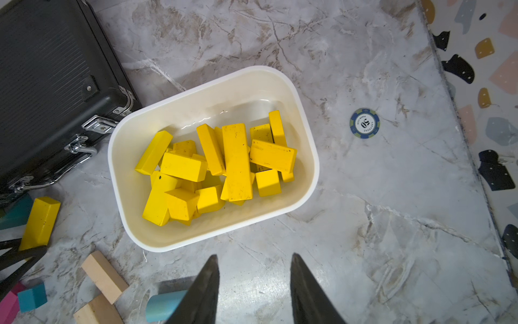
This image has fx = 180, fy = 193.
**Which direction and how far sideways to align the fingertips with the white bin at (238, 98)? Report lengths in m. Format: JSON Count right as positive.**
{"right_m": -0.026}

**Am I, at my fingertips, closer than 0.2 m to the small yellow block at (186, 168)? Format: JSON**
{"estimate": true}

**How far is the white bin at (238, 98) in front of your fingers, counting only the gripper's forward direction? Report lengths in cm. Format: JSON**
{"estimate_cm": 20.8}

